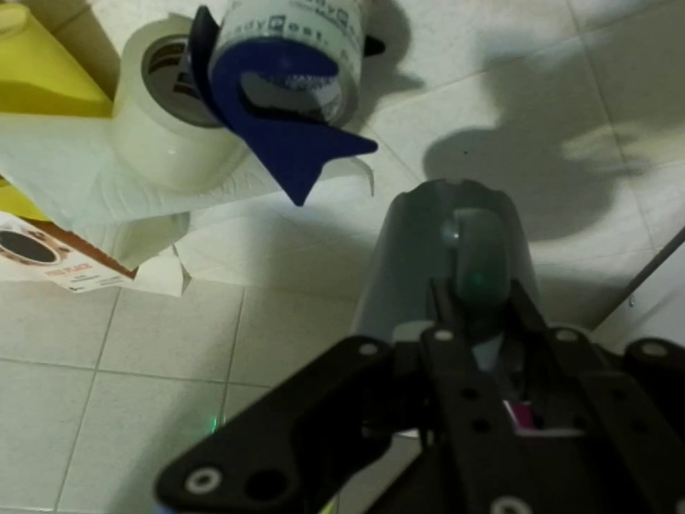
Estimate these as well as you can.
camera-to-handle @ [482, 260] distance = 0.147m
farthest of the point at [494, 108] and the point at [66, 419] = The point at [66, 419]
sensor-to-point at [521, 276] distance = 0.171m
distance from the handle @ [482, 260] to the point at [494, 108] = 0.131m
